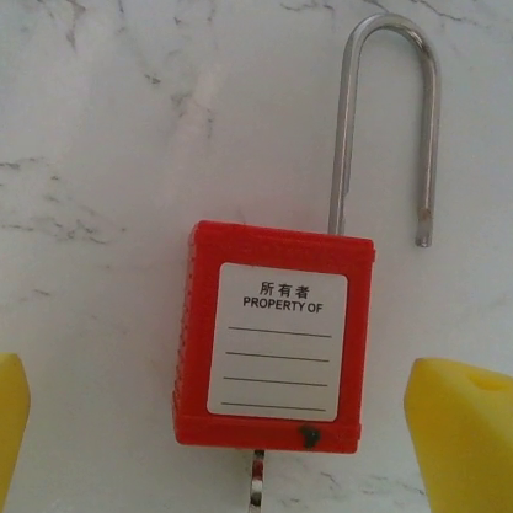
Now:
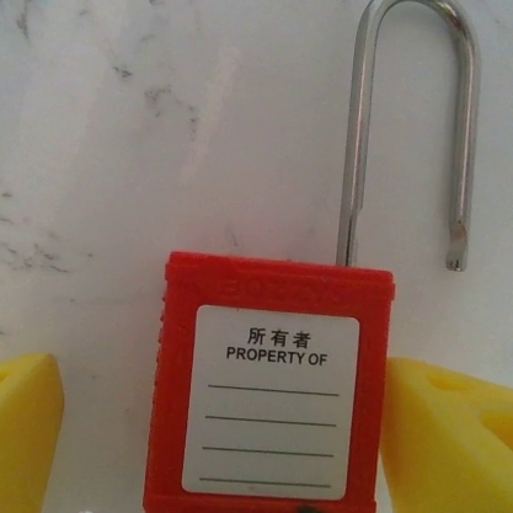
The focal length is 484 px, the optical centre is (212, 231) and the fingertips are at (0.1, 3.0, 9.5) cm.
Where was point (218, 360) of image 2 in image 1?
[236, 307]
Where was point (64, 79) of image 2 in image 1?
[104, 84]
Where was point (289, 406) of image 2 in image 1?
[292, 345]
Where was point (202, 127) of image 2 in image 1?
[217, 126]
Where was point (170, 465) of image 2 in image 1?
[198, 391]
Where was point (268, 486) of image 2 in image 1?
[276, 409]
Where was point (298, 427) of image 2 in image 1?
[299, 362]
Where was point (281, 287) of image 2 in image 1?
[286, 249]
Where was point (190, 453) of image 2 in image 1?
[213, 382]
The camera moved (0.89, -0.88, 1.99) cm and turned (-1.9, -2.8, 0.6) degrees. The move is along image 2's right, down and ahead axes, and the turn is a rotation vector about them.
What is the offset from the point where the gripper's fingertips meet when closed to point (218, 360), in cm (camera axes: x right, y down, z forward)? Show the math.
In image 1: (236, 307)
Lens distortion: small
Without the rotation = (236, 307) rotated by (1.9, 2.8, -0.6) degrees = (260, 290)
Shift in y = 290 - 360 = -70 px
Pixels from centre = 290 - 231 = 59 px
Depth = (focal length * move down - pixels from centre * move ahead) / shift = (484 * (-0.88) - 59 * 1.99) / (-70) = (-425.92 - 117.41) / (-70) = -543.33 / (-70) = 7.8 cm
Right of the camera = (x - centre x) * depth / focal length = (218 - 212) * 7.8 / 484 = 0.1 cm
Down from the camera = (y - centre y) * depth / focal length = (360 - 231) * 7.8 / 484 = 2.1 cm
From the fingertips = (right, down, depth) - fingertips = (0.1, 2.1, 7.8) - (0.1, 3.0, 9.5) = (0.0, -0.9, -1.7) cm
Between the fingers? maybe
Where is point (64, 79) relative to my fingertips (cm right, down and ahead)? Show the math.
In image 1: (104, 84)
Lens distortion: small
Without the rotation = (104, 84) rotated by (1.9, 2.8, -0.6) degrees = (126, 69)
Shift in x = 126 - 64 = 62 px
Pixels from centre = 126 - 212 = -86 px
Depth = (focal length * move right - pixels from centre * move ahead) / shift = (484 * 0.89 - (-86) * 1.99) / 62 = (430.76 - (-171.14)) / 62 = 601.9 / 62 = 9.7 cm
Right of the camera = (x - centre x) * depth / focal length = (64 - 212) * 9.7 / 484 = -3.0 cm
Down from the camera = (y - centre y) * depth / focal length = (79 - 231) * 9.7 / 484 = -3.0 cm
From the fingertips = (right, down, depth) - fingertips = (-3.0, -3.0, 9.7) - (0.1, 3.0, 9.5) = (-3.1, -6.0, 0.2) cm
Between the fingers? no
